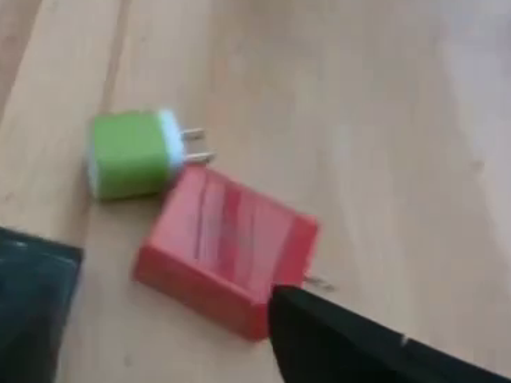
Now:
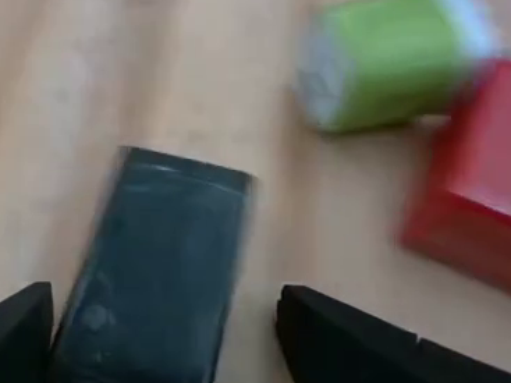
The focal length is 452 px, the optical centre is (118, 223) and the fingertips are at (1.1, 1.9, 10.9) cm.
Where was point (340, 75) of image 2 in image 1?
[100, 165]
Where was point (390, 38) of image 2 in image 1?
[126, 145]
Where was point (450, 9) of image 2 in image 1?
[165, 128]
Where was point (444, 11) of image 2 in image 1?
[161, 129]
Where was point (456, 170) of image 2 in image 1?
[152, 233]
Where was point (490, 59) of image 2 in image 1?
[183, 162]
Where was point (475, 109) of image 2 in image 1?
[170, 194]
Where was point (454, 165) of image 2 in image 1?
[153, 229]
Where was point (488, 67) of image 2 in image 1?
[182, 167]
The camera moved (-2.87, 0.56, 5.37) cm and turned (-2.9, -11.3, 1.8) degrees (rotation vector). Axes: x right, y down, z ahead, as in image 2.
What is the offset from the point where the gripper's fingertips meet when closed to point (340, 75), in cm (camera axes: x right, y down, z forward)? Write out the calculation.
Same point in image 1: (100, 165)
Lens distortion: small
With the camera's turn undone = (100, 165) rotated by (2.9, 11.3, -1.8) degrees = (188, 140)
Disparity in x = 188 - 340 = -152 px
Pixels from centre = 188 - 118 = 70 px
Depth = (focal length * move right - pixels from centre * move ahead) / disparity = (452 * (-2.87) - 70 * 5.37) / (-152) = (-1297.24 - 375.9) / (-152) = -1673.14 / (-152) = 11.0 cm
Right of the camera = (x - centre x) * depth / focal length = (340 - 118) * 11.0 / 452 = 5.4 cm
Down from the camera = (y - centre y) * depth / focal length = (75 - 223) * 11.0 / 452 = -3.6 cm
From the fingertips = (right, down, depth) - fingertips = (5.4, -3.6, 11.0) - (1.1, 1.9, 10.9) = (4.3, -5.5, 0.1) cm
Would the fingertips close on that exact spot? no
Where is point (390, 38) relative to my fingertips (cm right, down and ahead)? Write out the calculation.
Same point in image 1: (126, 145)
Lens distortion: small
With the camera's turn undone = (126, 145) rotated by (2.9, 11.3, -1.8) degrees = (214, 117)
Disparity in x = 214 - 390 = -176 px
Pixels from centre = 214 - 118 = 96 px
Depth = (focal length * move right - pixels from centre * move ahead) / disparity = (452 * (-2.87) - 96 * 5.37) / (-176) = (-1297.24 - 515.52) / (-176) = -1812.76 / (-176) = 10.3 cm
Right of the camera = (x - centre x) * depth / focal length = (390 - 118) * 10.3 / 452 = 6.2 cm
Down from the camera = (y - centre y) * depth / focal length = (38 - 223) * 10.3 / 452 = -4.2 cm
From the fingertips = (right, down, depth) - fingertips = (6.2, -4.2, 10.3) - (1.1, 1.9, 10.9) = (5.1, -6.1, -0.6) cm
Would the fingertips close on that exact spot? no
